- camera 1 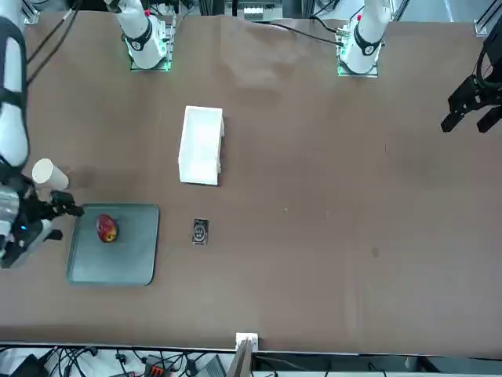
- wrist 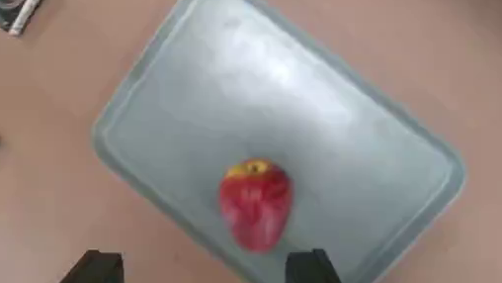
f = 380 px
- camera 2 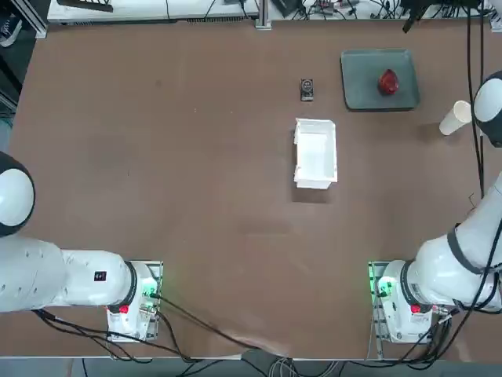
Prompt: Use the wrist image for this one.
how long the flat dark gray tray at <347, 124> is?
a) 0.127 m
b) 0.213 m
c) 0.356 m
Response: c) 0.356 m

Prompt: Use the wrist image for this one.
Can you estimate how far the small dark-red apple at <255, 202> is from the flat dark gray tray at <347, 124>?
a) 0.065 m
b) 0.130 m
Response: b) 0.130 m

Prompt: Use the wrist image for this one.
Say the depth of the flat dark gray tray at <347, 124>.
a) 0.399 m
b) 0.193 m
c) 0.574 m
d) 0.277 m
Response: a) 0.399 m

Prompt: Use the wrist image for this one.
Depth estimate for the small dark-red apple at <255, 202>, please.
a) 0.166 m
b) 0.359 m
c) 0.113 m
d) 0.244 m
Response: b) 0.359 m

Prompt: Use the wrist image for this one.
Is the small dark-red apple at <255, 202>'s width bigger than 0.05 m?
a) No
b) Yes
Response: b) Yes

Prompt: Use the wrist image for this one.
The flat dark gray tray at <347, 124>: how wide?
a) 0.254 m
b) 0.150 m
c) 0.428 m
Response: a) 0.254 m

